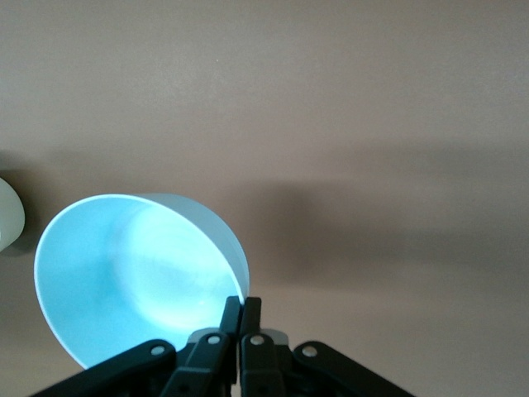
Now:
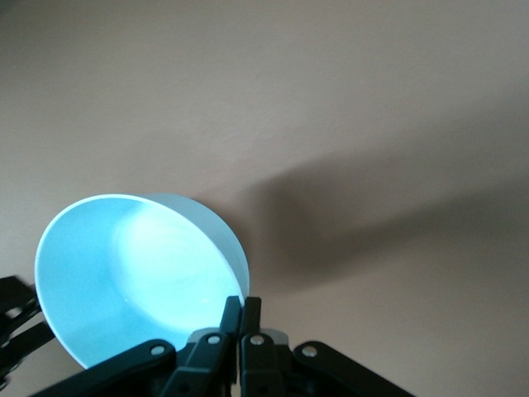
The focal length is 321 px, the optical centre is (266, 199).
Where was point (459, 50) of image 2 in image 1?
[232, 136]
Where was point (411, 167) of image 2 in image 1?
hidden
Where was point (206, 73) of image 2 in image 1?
[41, 61]
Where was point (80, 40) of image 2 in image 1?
out of view
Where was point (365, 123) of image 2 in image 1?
[155, 160]
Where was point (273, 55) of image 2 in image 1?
[99, 73]
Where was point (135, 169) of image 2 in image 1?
out of view
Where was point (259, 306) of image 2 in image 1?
on the gripper
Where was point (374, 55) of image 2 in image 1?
[174, 112]
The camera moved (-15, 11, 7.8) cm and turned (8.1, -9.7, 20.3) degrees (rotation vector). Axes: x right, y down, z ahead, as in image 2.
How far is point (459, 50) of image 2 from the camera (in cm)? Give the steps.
Match in image 1: (232, 136)
Lens distortion: small
Corrected for the turn = (232, 136) rotated by (-8.1, 9.7, -20.3) degrees = (274, 187)
Parallax in x = 274 - 459 = -185 px
Pixels from centre = 274 - 266 = 8 px
Depth = (focal length × move right - pixels from centre × move ahead) / parallax = (321 × (-15) - 8 × 7.8) / (-185) = (-4815 - 62.4) / (-185) = -4877.4 / (-185) = 26.4 cm
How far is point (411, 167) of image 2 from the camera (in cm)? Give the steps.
Match in image 1: hidden, so can't triangulate
Depth ≈ 28.7 cm
